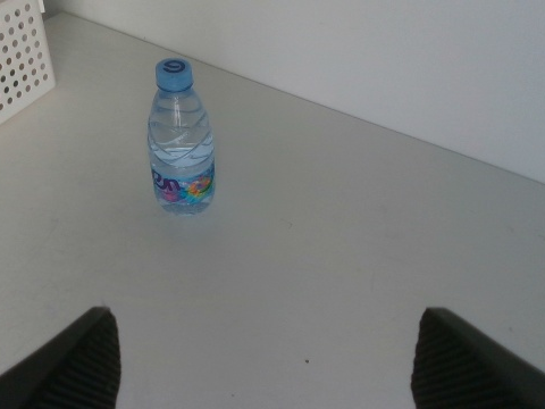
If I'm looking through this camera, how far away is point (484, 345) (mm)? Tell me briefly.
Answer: I'd estimate 98 millimetres.
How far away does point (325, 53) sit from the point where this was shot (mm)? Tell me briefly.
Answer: About 654 millimetres from the camera.
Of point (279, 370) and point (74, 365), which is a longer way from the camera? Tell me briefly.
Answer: Farther: point (279, 370)
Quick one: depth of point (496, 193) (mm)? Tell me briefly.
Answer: Somewhere near 594 millimetres.
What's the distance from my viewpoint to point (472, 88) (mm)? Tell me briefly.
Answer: 587 millimetres.
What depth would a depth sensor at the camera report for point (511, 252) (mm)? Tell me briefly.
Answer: Maybe 536 millimetres.
